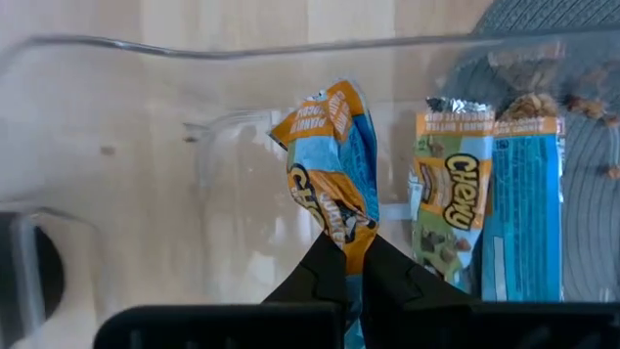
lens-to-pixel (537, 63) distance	6.4 inches
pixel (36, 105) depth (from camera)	7.7 inches
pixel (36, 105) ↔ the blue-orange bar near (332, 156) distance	8.2 inches
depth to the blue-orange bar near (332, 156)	3.6 inches
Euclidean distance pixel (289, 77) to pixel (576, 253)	7.4 inches
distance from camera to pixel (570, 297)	6.9 inches
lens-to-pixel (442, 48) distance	6.6 inches
